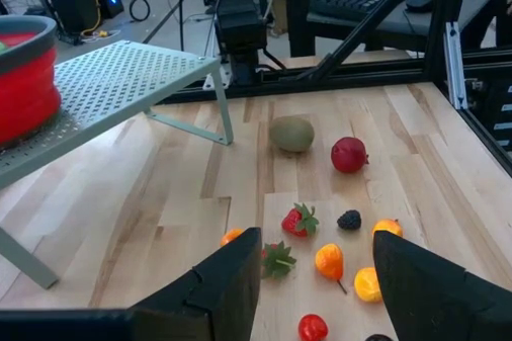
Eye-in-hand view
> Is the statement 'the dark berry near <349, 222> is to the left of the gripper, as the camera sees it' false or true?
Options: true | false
false
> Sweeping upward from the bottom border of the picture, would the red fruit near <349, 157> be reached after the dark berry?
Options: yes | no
yes
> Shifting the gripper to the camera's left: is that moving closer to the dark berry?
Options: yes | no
no
